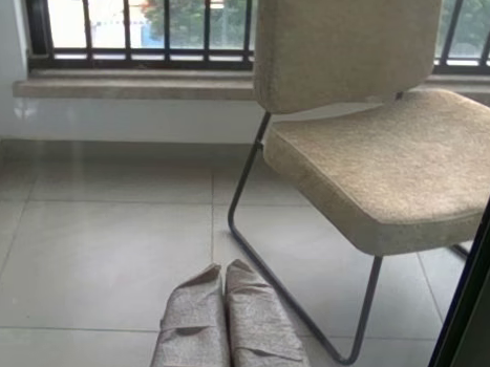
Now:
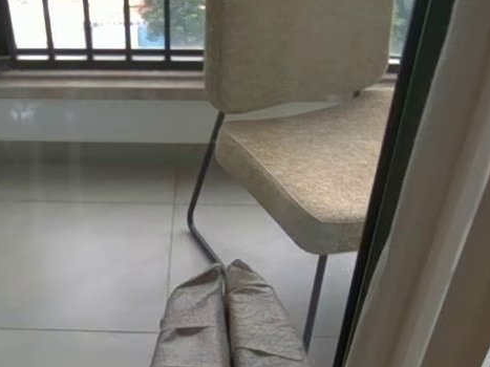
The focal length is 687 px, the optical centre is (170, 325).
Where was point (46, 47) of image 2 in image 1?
[85, 46]
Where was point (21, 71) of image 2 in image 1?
[59, 70]
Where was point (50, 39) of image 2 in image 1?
[89, 38]
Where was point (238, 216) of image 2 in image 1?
[278, 217]
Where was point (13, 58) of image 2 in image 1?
[50, 57]
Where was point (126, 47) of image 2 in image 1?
[165, 47]
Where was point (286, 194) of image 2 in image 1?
[344, 195]
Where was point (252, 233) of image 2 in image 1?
[293, 234]
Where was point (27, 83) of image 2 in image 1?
[65, 82]
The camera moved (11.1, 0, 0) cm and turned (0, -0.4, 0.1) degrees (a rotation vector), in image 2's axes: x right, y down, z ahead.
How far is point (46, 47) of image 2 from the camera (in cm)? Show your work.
Match in image 1: (85, 46)
Lens distortion: small
Corrected for the turn = (85, 46) rotated by (0, 0.4, -0.1) degrees = (89, 46)
Parallax in x = 89 - 46 = 43 px
Pixels from centre = 89 - 170 = -81 px
Depth = (focal length * move right - pixels from centre * move ahead) / parallax = (687 * 11.1 - (-81) * 0) / 43 = (7625.7 - 0) / 43 = 7625.7 / 43 = 177.3 cm
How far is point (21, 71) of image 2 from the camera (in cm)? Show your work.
Match in image 1: (59, 70)
Lens distortion: small
Corrected for the turn = (59, 70) rotated by (0, 0.4, -0.1) degrees = (63, 70)
Parallax in x = 63 - 21 = 42 px
Pixels from centre = 63 - 170 = -107 px
Depth = (focal length * move right - pixels from centre * move ahead) / parallax = (687 * 11.1 - (-107) * 0) / 42 = (7625.7 - 0) / 42 = 7625.7 / 42 = 181.6 cm
